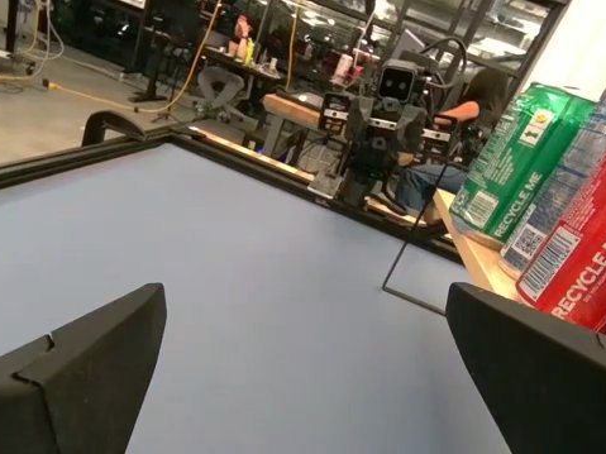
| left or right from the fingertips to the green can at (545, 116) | right |
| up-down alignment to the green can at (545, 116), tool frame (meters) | 0.03 up |
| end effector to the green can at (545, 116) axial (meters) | 0.22 |
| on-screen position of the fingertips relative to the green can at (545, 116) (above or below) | below |
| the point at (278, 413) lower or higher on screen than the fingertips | lower |
